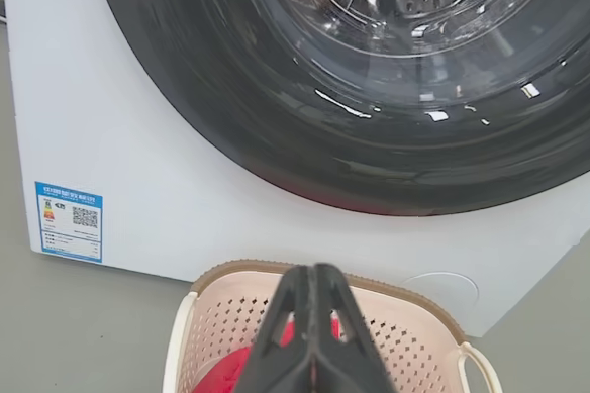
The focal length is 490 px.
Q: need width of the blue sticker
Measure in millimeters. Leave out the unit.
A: 71
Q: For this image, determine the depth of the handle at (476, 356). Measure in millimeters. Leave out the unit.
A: 481
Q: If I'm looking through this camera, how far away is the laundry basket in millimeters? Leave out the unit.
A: 546
